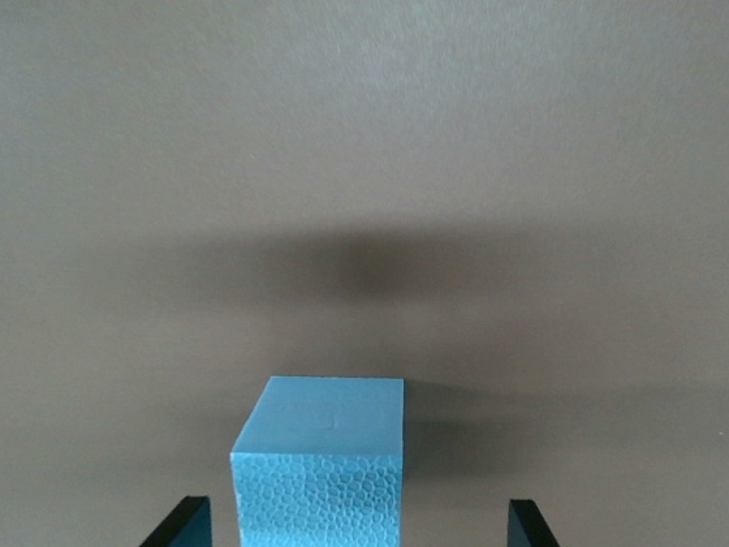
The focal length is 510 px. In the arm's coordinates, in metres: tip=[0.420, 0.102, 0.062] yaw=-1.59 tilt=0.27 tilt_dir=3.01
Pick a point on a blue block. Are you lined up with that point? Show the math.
Blue block: pixel (318, 449)
Spot straight below the gripper: (363, 490)
Offset right in the picture ≈ -0.016 m
Offset up in the picture ≈ 0.014 m
Picture right, in the arm's axes = (cos(yaw), sin(yaw)) = (cos(-1.59), sin(-1.59)) = (-0.019, -1.000)
Picture up, in the arm's axes = (-sin(yaw), cos(yaw)) = (1.000, -0.019)
Move = offset right * picture right + offset up * picture up = -0.016 * (-0.019, -1.000) + 0.014 * (1.000, -0.019) = (0.014, 0.016) m
Goal = tip + move = (0.420, 0.102) + (0.014, 0.016) = (0.434, 0.118) m
Distance to move = sqrt(0.014^2 + 0.016^2) = 0.021 m
Lined up (within 0.02 m)? 0.021 >= 0.02, so no
